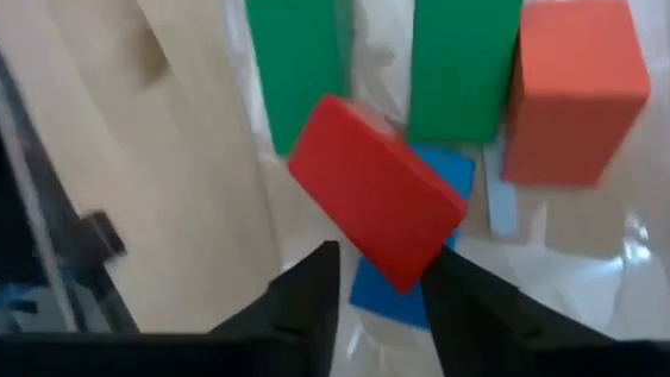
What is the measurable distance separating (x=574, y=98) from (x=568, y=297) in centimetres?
7.8

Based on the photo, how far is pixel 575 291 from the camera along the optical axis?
13.4 centimetres

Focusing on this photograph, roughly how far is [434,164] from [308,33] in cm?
5.8

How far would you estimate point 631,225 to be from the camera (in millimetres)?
124

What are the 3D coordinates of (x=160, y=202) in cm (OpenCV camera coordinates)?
(-8.3, 0.7, 18.7)

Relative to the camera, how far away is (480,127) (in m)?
0.125

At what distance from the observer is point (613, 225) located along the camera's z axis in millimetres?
126

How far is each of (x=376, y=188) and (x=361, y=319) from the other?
3.39 inches

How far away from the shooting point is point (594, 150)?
104mm

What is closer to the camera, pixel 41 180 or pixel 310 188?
pixel 310 188

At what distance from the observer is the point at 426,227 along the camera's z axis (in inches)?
3.55

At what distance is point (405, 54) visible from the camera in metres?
0.137

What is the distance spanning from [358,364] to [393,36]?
134mm

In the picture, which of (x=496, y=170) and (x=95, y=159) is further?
(x=95, y=159)

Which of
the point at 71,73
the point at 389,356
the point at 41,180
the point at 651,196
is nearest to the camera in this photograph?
the point at 651,196

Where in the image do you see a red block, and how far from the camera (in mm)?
(375, 209), 96 mm

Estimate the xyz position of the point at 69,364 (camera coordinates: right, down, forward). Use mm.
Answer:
(-24, 16, 36)

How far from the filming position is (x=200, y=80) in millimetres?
167
